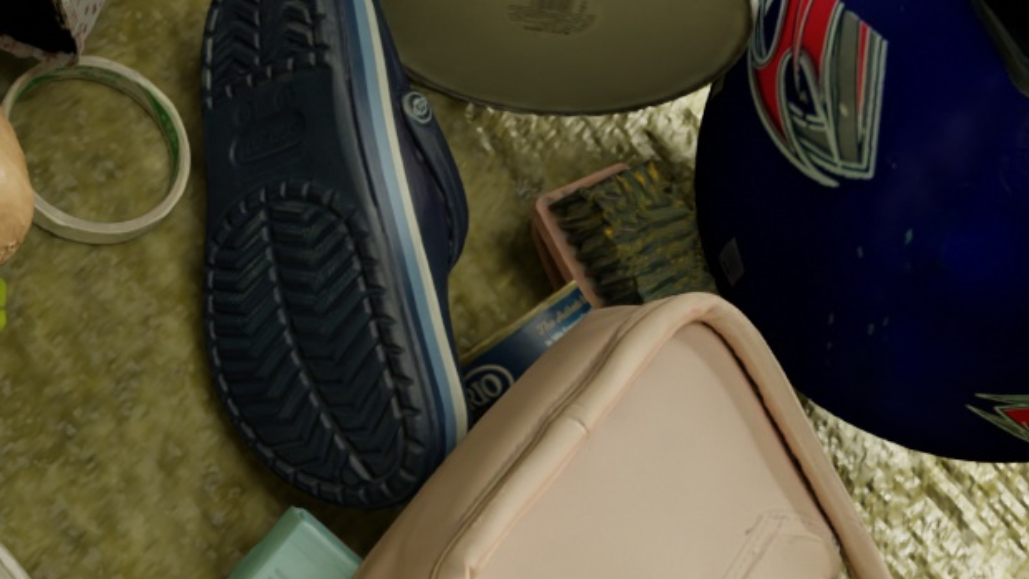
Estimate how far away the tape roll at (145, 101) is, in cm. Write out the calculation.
Edges: (5, 116), (181, 117)
Real size ≈ 7.6 cm
Apparent size = √((181 − 5)² + (117 − 116)²) = 176 px
Focal length ≈ 1520 px
Depth = focal length × real size ÷ apparent size = 1520 × 7.6 ÷ 176 = 65.6 cm
